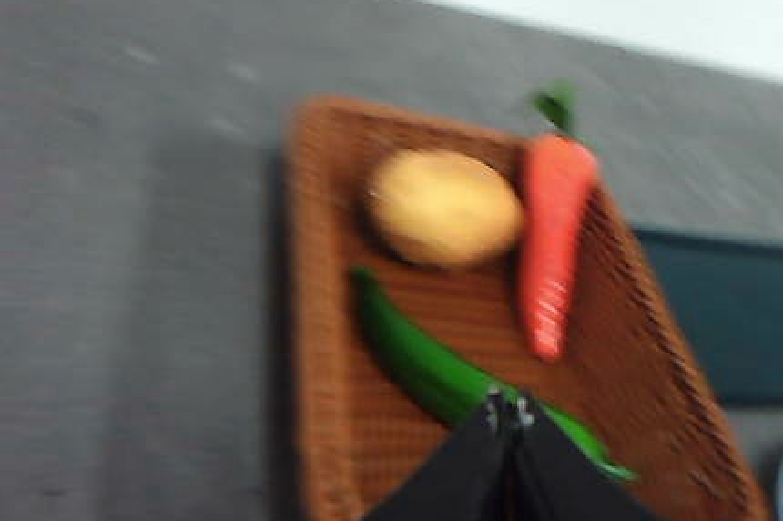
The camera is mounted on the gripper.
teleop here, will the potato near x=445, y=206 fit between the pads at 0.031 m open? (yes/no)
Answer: No
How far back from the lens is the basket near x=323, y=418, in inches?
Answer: About 11.7 in.
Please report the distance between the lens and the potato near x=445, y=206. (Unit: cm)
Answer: About 42.6 cm from the camera.
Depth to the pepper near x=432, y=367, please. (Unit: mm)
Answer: It's about 375 mm away.
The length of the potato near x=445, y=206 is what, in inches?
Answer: About 3.5 in, I think.
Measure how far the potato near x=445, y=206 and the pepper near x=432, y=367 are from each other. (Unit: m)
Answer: Close to 0.091 m.
